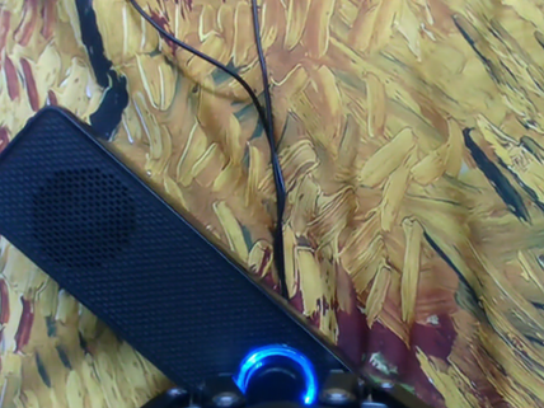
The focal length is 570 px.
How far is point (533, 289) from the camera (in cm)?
33.6
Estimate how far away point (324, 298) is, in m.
0.32
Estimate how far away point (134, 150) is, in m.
0.31
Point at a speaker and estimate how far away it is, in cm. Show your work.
Position in the image: (61, 197)
Edges: (113, 328), (199, 230)
Span in pixels = √((199 − 113)² + (328 − 230)²) = 130 px
True span ≈ 5.9 cm
Depth = focal length × true span ÷ span in pixels = 570 × 5.9 ÷ 130 = 25.9 cm
